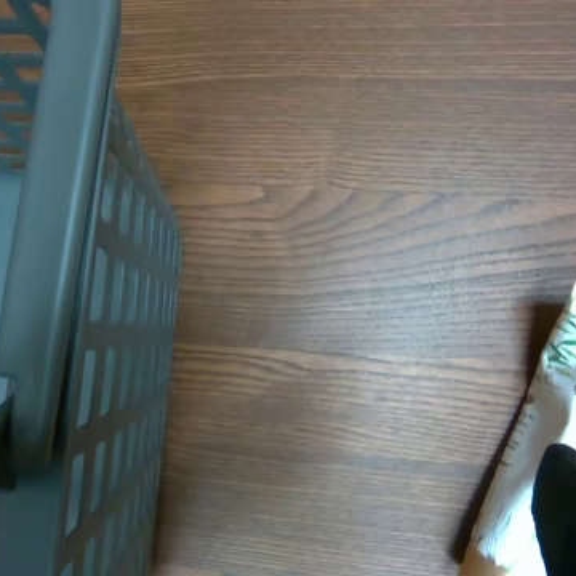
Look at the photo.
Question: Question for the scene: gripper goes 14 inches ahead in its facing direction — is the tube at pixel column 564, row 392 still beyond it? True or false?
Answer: false

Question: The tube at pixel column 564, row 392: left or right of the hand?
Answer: In the photo, the tube at pixel column 564, row 392 is found to the right of the gripper.

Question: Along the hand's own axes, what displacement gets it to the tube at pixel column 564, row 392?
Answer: The hand-frame displacement from the fingertips to the tube at pixel column 564, row 392 is 7.7 inches to the right, 5.1 inches down and 7.6 inches forward.

